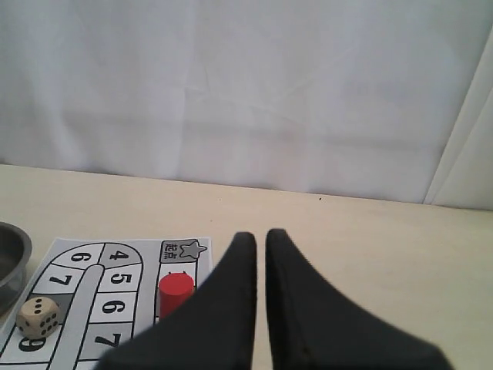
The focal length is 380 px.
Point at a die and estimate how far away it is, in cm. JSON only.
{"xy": [38, 316], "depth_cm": 36.0}
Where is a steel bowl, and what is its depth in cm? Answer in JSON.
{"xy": [16, 247], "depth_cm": 44.9}
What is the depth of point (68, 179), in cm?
70.5
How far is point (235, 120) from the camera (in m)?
0.687
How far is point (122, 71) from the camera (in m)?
0.662
